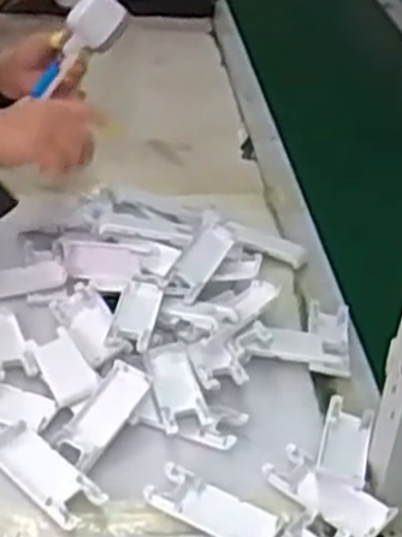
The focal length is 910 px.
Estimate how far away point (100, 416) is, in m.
0.745
